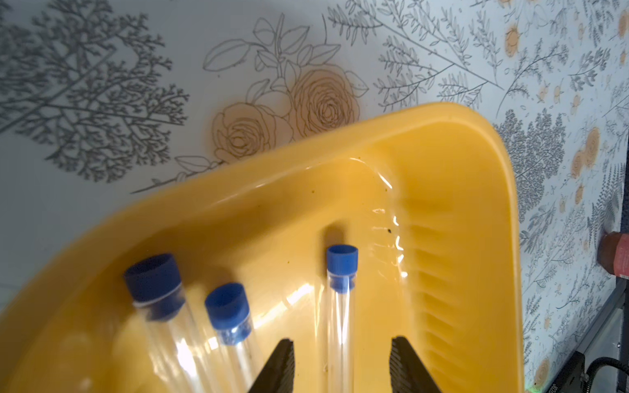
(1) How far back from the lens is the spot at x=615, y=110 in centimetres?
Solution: 31.9 cm.
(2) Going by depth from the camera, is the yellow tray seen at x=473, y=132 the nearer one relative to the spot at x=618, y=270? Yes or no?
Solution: Yes.
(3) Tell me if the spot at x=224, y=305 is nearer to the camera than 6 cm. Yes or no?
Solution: No.
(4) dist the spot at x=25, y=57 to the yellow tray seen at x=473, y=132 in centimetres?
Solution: 14.2 cm.
